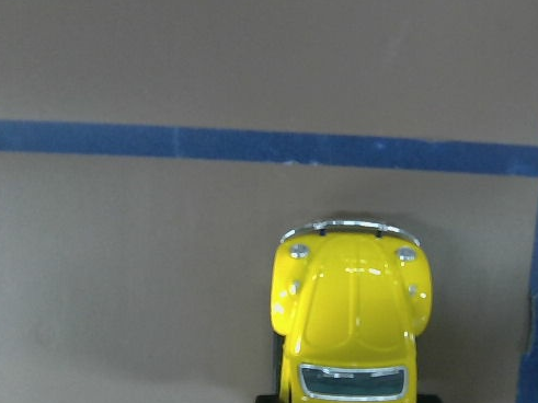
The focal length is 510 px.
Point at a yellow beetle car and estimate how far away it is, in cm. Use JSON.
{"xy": [351, 279], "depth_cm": 13.9}
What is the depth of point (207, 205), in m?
0.164
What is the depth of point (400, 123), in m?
0.161
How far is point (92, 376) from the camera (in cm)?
17.1
